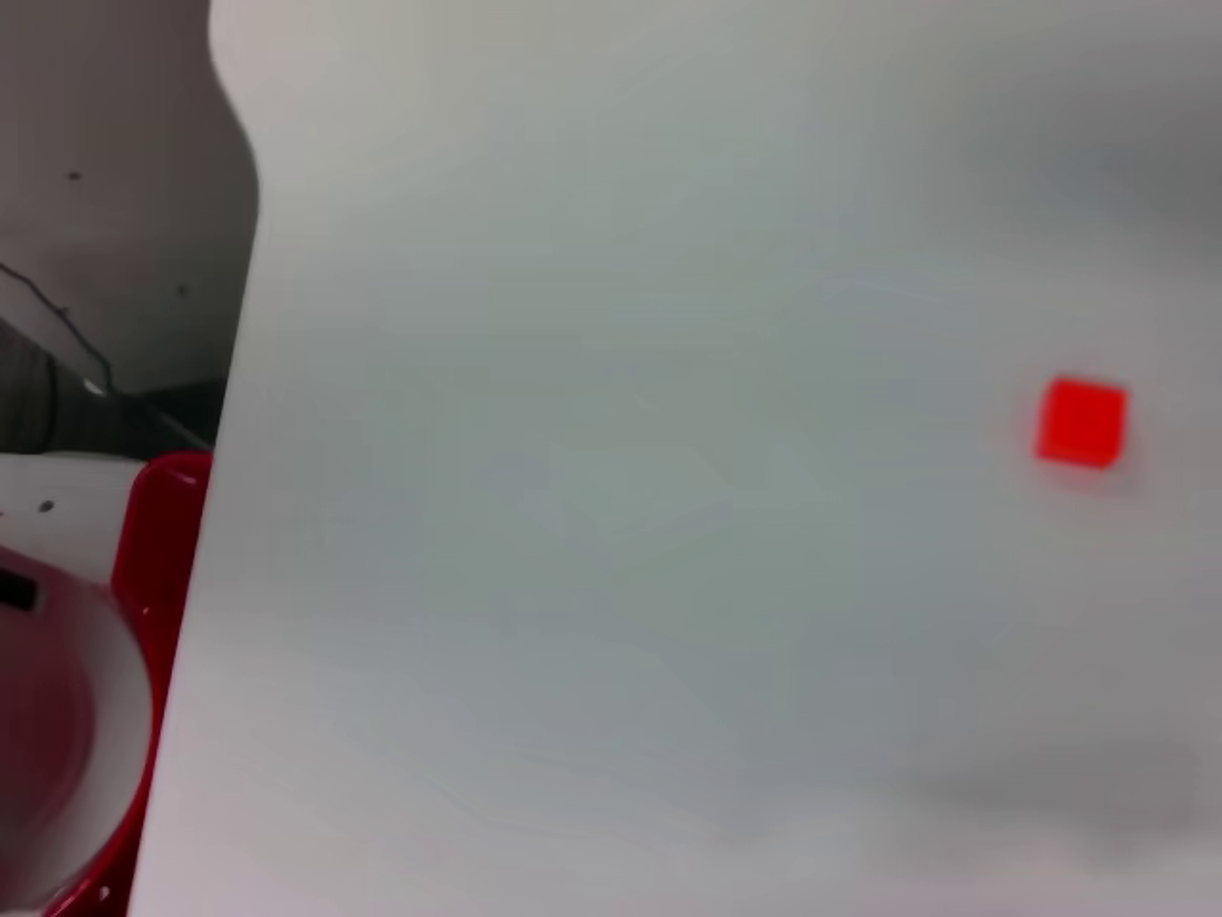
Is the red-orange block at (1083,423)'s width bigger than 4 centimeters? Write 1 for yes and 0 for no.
0
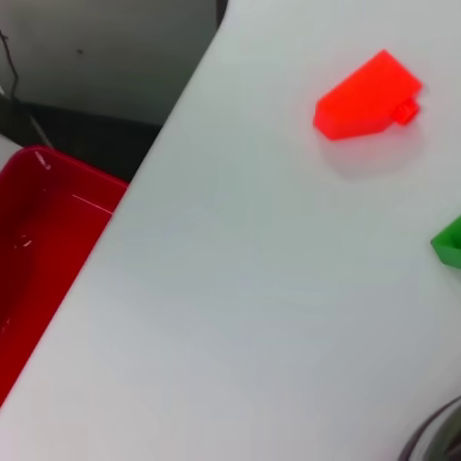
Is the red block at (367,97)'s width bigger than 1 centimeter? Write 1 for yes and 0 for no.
1
